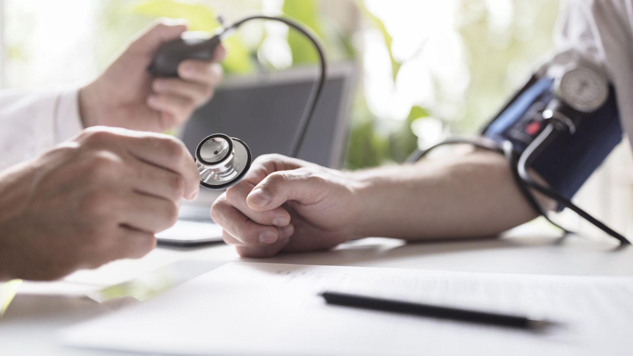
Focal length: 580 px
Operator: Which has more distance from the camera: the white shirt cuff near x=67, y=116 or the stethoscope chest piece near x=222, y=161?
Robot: The white shirt cuff, I'd say.
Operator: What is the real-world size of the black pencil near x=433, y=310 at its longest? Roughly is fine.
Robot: I make the black pencil near x=433, y=310 about 0.11 m.
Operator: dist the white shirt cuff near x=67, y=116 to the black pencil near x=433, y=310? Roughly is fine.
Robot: 0.49 m or so.
